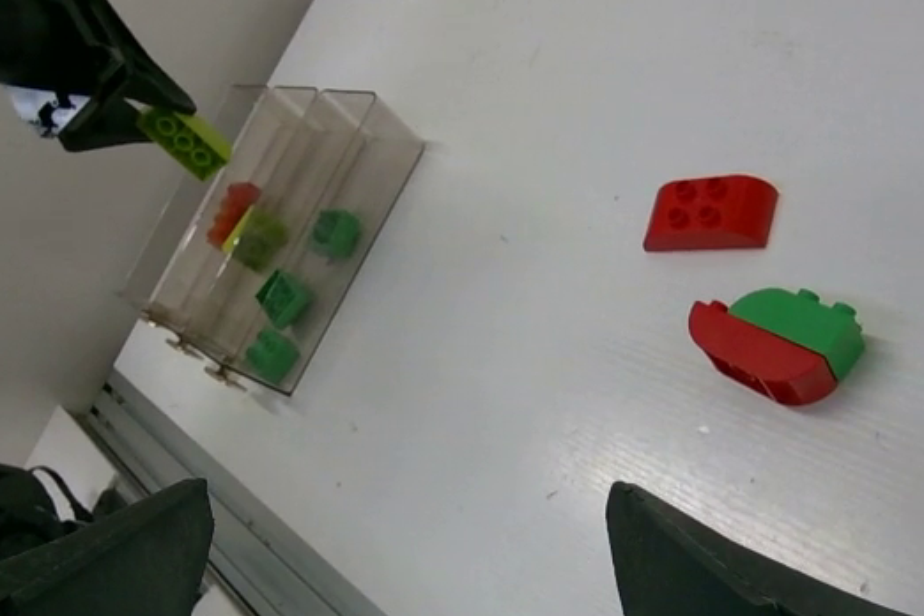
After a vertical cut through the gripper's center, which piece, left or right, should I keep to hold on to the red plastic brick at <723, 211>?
Right
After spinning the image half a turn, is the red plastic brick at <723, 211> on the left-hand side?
Yes
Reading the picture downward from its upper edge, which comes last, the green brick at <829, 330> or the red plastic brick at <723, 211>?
The green brick
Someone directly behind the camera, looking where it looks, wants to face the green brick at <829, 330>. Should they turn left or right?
Right
